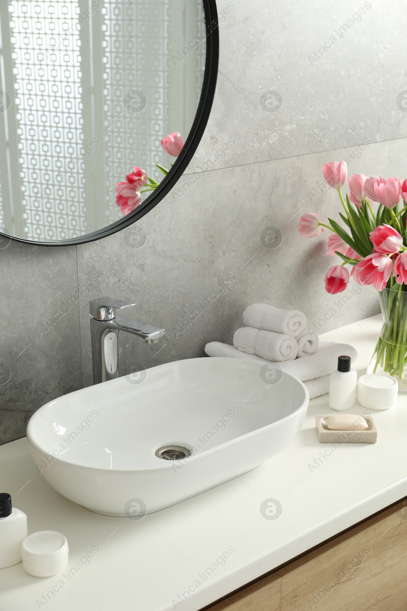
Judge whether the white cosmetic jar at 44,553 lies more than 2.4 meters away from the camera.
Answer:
No.
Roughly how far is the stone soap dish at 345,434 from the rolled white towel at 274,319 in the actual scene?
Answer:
A string stretched from the stone soap dish at 345,434 to the rolled white towel at 274,319 would measure 0.29 meters.
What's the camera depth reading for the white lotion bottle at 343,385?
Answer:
The camera is separated from the white lotion bottle at 343,385 by 1.67 meters.
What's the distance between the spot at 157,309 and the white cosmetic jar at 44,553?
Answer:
The 3D distance between the spot at 157,309 and the white cosmetic jar at 44,553 comes to 0.58 meters.
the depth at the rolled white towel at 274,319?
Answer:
The depth of the rolled white towel at 274,319 is 1.73 meters.
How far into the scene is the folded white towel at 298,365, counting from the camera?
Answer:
The depth at the folded white towel at 298,365 is 1.71 meters.
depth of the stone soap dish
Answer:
From the lens, the stone soap dish is about 1.56 meters away.
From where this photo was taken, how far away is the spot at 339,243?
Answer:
The camera's distance to the spot at 339,243 comes out to 1.85 meters.
